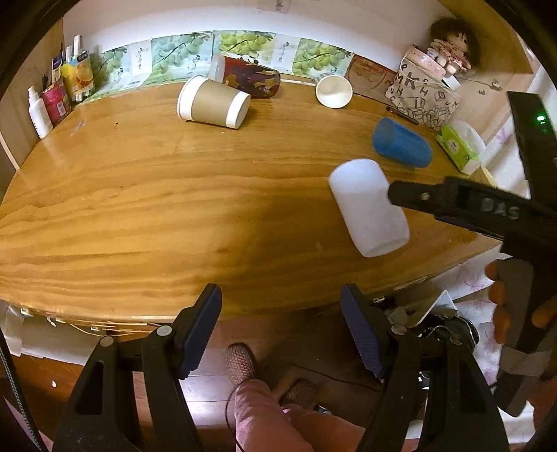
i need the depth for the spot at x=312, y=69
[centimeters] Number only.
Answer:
45.0
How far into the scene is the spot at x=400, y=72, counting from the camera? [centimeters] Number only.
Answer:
41.8
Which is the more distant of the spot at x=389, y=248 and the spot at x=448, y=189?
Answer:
spot at x=389, y=248
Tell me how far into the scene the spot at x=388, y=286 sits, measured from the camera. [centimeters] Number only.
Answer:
20.0
